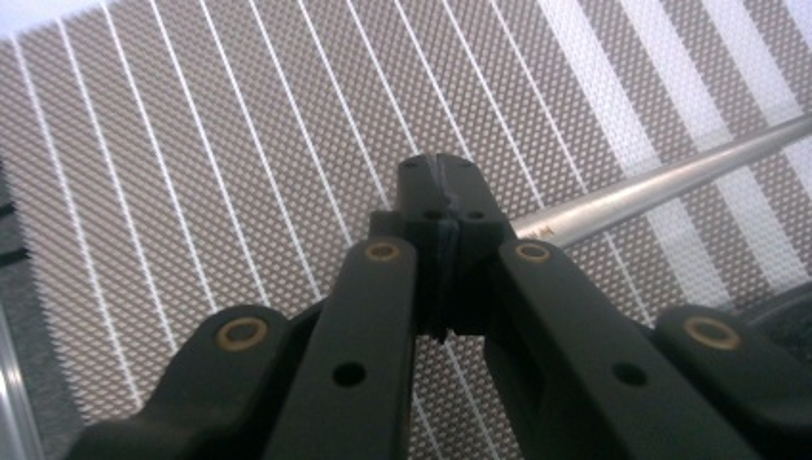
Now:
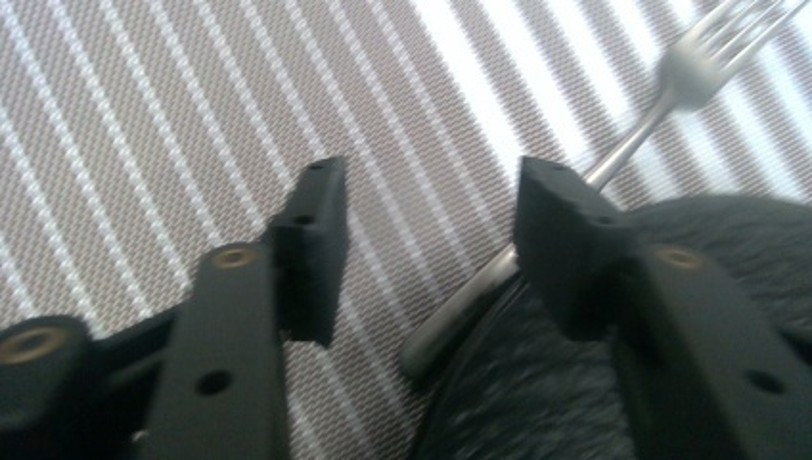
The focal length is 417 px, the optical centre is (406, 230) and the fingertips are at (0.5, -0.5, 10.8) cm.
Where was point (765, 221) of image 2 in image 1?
out of view
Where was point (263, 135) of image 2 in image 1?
[354, 135]
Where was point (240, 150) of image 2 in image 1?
[327, 153]
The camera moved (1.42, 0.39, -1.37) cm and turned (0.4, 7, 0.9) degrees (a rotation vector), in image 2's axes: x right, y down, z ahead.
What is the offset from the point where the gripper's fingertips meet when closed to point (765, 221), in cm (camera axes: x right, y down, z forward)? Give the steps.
In image 1: out of view, so can't triangulate
Estimated depth ≈ 12.1 cm
Right of the camera = (x - centre x) · depth / focal length = (765 - 406) · 12.1 / 417 = 10.4 cm
Down from the camera = (y - centre y) · depth / focal length = (221 - 230) · 12.1 / 417 = -0.3 cm
Offset = (right, down, depth) - fingertips = (10.4, -0.3, 12.1) - (0.5, -0.5, 10.8) = (9.9, 0.2, 1.3) cm
Would the fingertips close on that exact spot? no
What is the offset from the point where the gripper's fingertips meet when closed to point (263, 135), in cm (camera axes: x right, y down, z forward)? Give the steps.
In image 1: (354, 135)
Lens distortion: small
Corrected for the turn = (354, 135) rotated by (-0.4, -7, -0.9) degrees = (300, 137)
Disparity in x = 300 - 263 = 37 px
Pixels from centre = 300 - 406 = -106 px
Depth = (focal length · move right - pixels from centre · move ahead) / disparity = (417 · 1.42 - (-106) · (-1.37)) / 37 = (592.14 - 145.22) / 37 = 446.92 / 37 = 12.1 cm
Right of the camera = (x - centre x) · depth / focal length = (263 - 406) · 12.1 / 417 = -4.1 cm
Down from the camera = (y - centre y) · depth / focal length = (135 - 230) · 12.1 / 417 = -2.8 cm
Offset = (right, down, depth) - fingertips = (-4.1, -2.8, 12.1) - (0.5, -0.5, 10.8) = (-4.6, -2.3, 1.3) cm
Would the fingertips close on that exact spot? no
